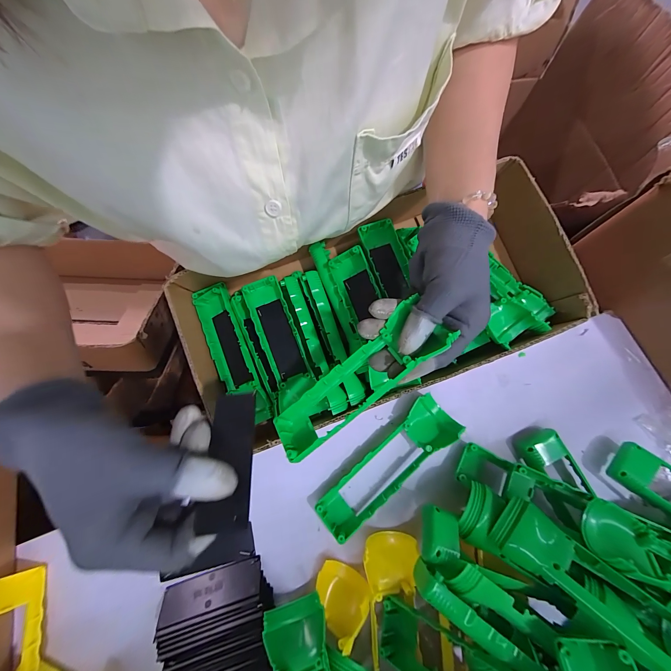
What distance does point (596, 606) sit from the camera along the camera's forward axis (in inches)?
7.47

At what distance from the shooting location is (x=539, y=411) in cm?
31.1

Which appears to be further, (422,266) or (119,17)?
(422,266)

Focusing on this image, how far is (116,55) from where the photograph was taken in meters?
0.137

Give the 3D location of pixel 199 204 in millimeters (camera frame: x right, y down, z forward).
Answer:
(-93, -89, 193)

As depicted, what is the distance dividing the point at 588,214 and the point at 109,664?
87.7 cm

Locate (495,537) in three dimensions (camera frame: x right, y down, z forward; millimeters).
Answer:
(128, 163, 228)

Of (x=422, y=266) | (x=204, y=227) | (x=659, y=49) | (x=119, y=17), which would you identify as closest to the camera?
(x=119, y=17)

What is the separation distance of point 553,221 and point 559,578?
32.9 centimetres

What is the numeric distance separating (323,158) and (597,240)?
343 millimetres

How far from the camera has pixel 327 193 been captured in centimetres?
20.6

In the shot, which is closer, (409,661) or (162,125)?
(162,125)

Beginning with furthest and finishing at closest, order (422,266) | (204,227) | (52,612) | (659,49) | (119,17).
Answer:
1. (659,49)
2. (52,612)
3. (422,266)
4. (204,227)
5. (119,17)

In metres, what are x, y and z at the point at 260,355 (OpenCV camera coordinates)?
(-0.083, 0.022, 0.311)

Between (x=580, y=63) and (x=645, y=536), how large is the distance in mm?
1031

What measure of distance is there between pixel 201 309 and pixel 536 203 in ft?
1.349

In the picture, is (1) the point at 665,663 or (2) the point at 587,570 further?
(2) the point at 587,570

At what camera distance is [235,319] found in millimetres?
325

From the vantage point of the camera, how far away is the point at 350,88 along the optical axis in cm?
15.3

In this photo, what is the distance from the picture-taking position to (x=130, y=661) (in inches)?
10.05

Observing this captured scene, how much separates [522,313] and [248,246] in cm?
29.7

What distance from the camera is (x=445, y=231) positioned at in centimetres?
21.1

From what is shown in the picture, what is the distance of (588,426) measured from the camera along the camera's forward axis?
30.3cm
